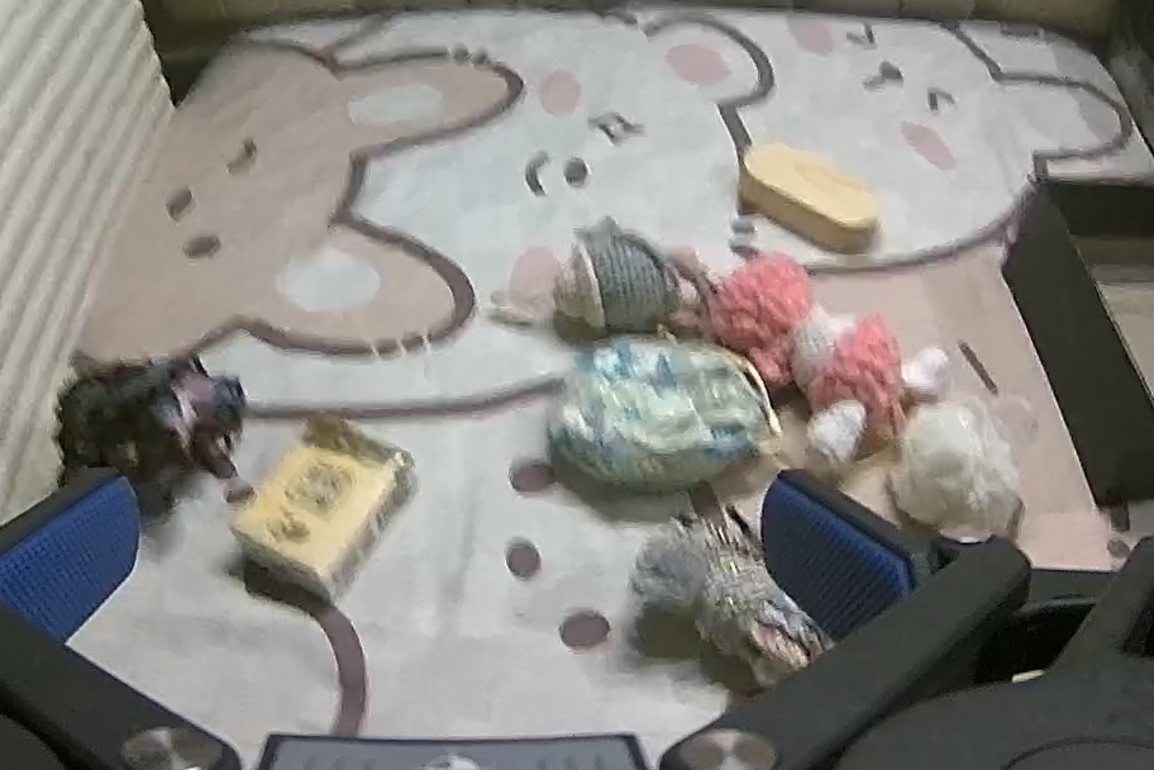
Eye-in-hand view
Estimate the yellow card box at pixel (319,498)'s real width, not how big it looks in the image. Answer in inches. Digits only.
=> 2.4
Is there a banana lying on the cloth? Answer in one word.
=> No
I'm trying to figure out if the cartoon bear rug at pixel (401,143) or the pink yarn toy at pixel (806,333) is closer to the camera. Which?
=> pink yarn toy
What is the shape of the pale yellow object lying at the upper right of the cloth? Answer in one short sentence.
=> It is an elongated block with rounded ends.
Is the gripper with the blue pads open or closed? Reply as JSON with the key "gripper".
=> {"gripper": "open"}
